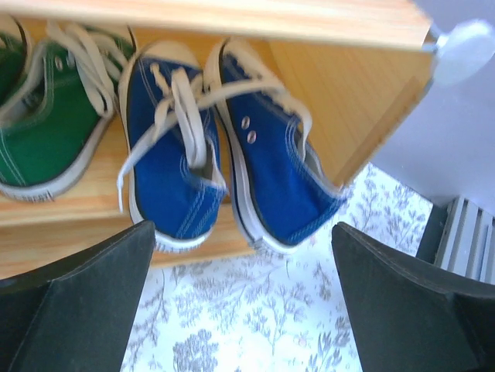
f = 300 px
How far are you from the green sneaker at (56, 119)? Measure from the fingertips. A rough figure will do. Spell it out.
Seven inches.

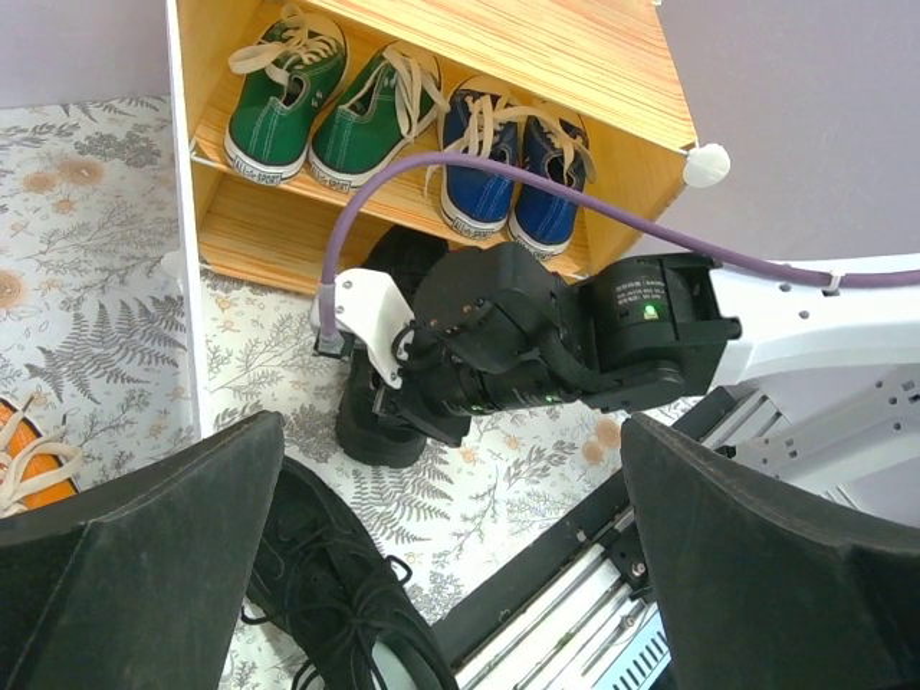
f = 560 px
How far are you from the blue shoe at (541, 223)? Measure from the fingertips. A rough figure will do. Spell it out.
Sixteen inches.

